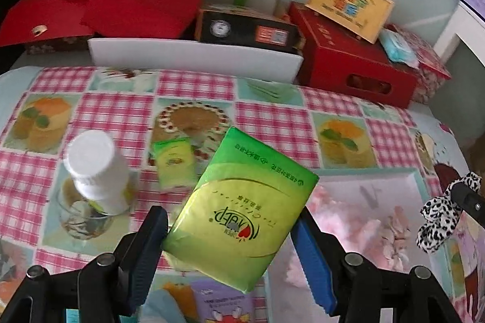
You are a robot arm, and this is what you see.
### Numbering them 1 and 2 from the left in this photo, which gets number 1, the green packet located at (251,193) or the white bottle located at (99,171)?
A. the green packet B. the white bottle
B

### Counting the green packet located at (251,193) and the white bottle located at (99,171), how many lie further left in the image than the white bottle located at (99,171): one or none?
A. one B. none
B

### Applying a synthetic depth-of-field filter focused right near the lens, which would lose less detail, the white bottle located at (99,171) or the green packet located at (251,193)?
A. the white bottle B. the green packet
B

